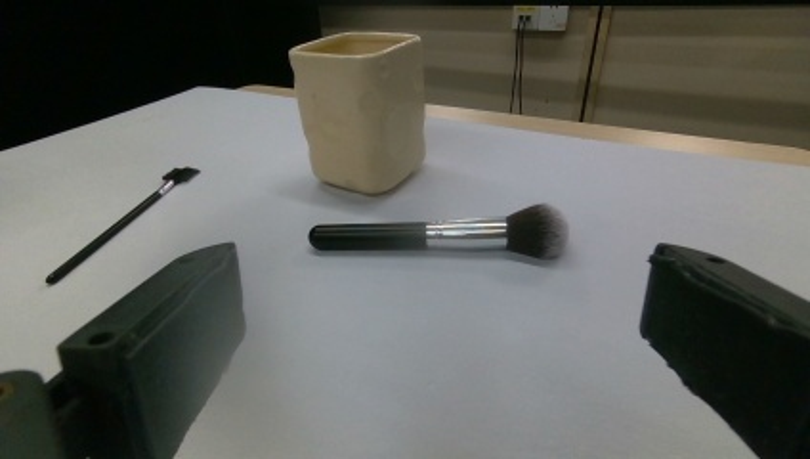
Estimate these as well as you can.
Q: If the makeup brush @ (532, 230) were slid sideways to the nearer side edge of the photo, which edge would it reach, right or left?
A: right
Q: Suppose someone exchanges the positions of the makeup brush @ (532, 230) and the cup @ (358, 71); where would the cup @ (358, 71) sit relative to the makeup brush @ (532, 230) in the photo, left or right?
A: right
